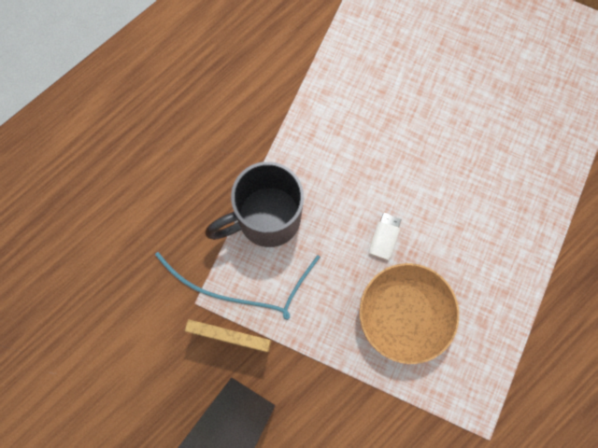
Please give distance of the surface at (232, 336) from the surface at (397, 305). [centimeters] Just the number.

18.9

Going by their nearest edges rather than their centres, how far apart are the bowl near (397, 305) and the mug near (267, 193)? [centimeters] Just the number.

9.7

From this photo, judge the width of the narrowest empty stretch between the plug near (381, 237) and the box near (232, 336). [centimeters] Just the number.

14.5

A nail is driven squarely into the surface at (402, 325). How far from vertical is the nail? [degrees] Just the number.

0

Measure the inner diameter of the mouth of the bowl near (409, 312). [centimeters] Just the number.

10.0

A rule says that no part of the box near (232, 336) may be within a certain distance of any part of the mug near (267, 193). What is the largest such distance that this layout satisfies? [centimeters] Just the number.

8.6

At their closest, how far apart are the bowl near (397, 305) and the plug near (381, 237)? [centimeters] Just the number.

1.8

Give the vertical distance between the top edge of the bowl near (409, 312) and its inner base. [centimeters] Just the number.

3.7

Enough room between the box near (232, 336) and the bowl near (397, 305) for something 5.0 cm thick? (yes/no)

Yes.

